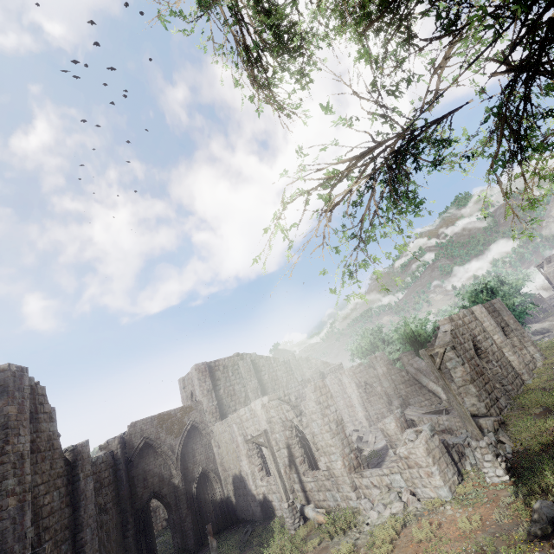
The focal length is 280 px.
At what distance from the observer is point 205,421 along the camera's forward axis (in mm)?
25688

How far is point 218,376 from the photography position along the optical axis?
28812 mm

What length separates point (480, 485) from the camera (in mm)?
9938

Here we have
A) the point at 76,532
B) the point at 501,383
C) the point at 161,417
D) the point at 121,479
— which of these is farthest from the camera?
the point at 161,417

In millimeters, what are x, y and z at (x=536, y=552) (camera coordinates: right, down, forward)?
(6000, 6380, 6410)

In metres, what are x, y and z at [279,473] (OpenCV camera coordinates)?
(0.12, 10.73, 15.16)

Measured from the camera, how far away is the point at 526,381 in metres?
18.9

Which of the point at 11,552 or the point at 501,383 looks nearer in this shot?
the point at 11,552

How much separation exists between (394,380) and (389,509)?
57.3 ft

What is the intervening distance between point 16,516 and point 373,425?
1079 inches

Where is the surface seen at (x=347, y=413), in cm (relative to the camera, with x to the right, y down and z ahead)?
(797, 1541, 3131)

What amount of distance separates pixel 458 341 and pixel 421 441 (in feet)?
29.4

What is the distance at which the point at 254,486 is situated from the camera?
20.0 m

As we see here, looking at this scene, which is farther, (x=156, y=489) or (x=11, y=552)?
(x=156, y=489)

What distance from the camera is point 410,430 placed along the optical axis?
11977 mm

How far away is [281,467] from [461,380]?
11.9m

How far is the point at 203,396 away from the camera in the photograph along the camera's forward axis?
26703 mm

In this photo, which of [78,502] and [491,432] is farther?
[78,502]

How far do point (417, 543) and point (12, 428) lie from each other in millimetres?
16693

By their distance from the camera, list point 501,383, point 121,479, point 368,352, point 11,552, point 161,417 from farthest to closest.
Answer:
point 368,352, point 161,417, point 121,479, point 501,383, point 11,552

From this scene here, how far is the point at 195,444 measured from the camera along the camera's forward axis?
24.3m

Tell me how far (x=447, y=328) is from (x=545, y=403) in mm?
5532

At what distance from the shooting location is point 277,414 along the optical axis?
17.9 meters
